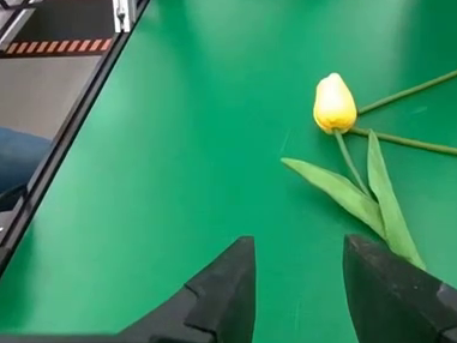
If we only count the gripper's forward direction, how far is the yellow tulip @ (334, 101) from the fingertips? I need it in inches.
7.7 inches

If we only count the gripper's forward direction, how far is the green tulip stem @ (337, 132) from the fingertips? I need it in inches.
7.6 inches

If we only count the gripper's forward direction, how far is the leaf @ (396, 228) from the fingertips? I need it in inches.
5.1 inches

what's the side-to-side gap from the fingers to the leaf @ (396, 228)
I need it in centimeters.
right: 7.5 centimeters

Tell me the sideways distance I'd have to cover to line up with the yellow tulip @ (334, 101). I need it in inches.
right: 1.6 inches

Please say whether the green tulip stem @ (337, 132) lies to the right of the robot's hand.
yep

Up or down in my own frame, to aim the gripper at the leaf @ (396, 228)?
down

